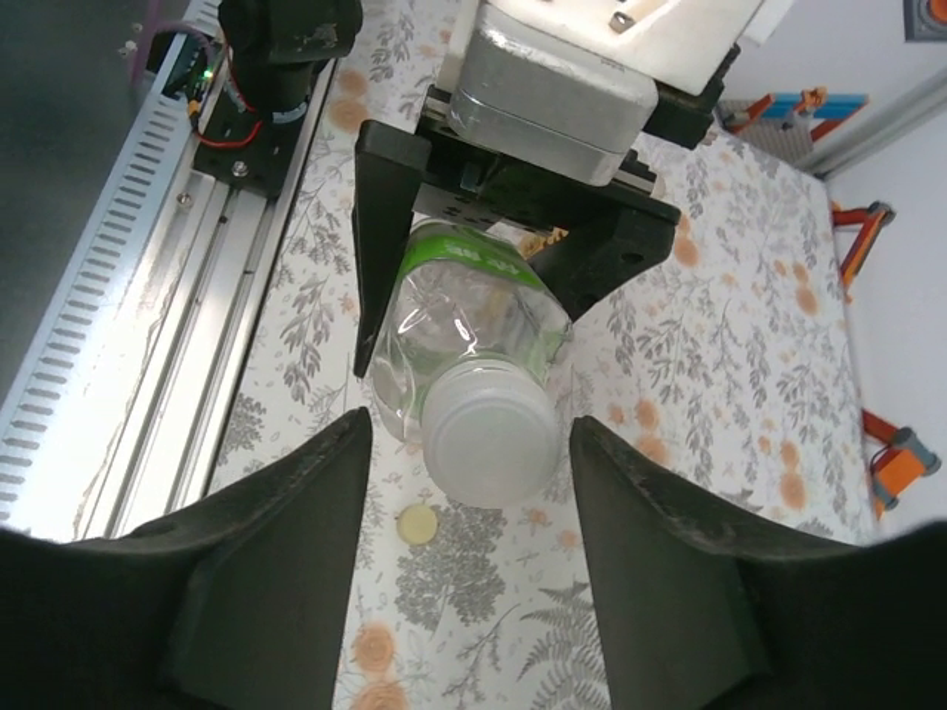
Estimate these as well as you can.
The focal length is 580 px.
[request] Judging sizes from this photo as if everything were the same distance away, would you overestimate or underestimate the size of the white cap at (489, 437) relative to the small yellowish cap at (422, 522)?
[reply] overestimate
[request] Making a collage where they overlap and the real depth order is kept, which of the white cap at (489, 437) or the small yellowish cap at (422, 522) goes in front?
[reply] the white cap
